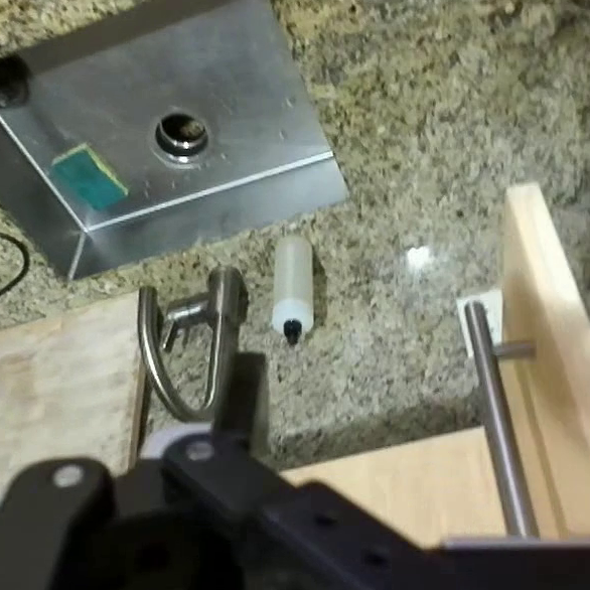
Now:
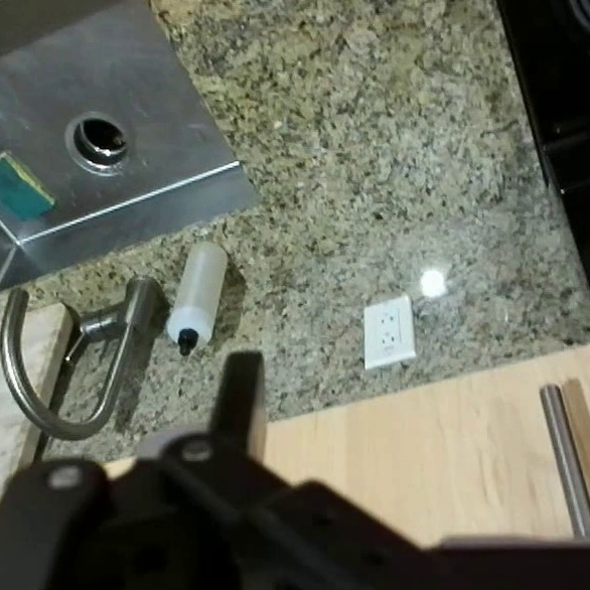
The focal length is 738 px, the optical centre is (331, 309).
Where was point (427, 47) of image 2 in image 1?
[532, 65]
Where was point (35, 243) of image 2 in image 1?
[104, 230]
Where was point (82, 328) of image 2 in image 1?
[169, 316]
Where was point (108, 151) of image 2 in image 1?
[186, 144]
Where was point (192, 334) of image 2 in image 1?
[296, 325]
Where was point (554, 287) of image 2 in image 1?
out of view
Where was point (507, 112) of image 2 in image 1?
out of view
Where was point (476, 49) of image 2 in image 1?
[576, 68]
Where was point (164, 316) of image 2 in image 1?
[245, 304]
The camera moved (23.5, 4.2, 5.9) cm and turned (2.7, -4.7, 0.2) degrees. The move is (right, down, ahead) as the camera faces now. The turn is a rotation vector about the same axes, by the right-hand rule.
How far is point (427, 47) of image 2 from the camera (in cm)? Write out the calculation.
Match in image 1: (532, 65)
Lens distortion: small
Corrected for the turn = (532, 65) rotated by (-2.7, 4.7, -0.2) degrees = (594, 96)
Disparity in x = 594 - 427 = 167 px
Pixels from centre = 594 - 331 = 263 px
Depth = (focal length * move right - pixels from centre * move ahead) / disparity = (738 * 23.5 - 263 * 5.9) / 167 = (17343 - 1551.7) / 167 = 15791.3 / 167 = 94.6 cm
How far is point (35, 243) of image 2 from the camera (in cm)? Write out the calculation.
Match in image 1: (104, 230)
Lens distortion: small
Corrected for the turn = (104, 230) rotated by (-2.7, 4.7, -0.2) degrees = (169, 267)
Disparity in x = 169 - 35 = 134 px
Pixels from centre = 169 - 331 = -162 px
Depth = (focal length * move right - pixels from centre * move ahead) / disparity = (738 * 23.5 - (-162) * 5.9) / 134 = (17343 - (-955.8)) / 134 = 18298.8 / 134 = 136.6 cm
